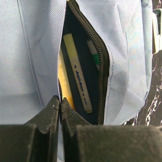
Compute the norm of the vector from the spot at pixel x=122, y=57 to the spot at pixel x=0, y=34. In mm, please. about 130 mm
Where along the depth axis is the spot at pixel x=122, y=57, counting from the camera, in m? about 0.152 m
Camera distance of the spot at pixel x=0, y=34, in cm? about 14.8 cm
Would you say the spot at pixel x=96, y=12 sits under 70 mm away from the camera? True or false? false
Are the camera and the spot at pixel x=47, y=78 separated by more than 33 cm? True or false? false
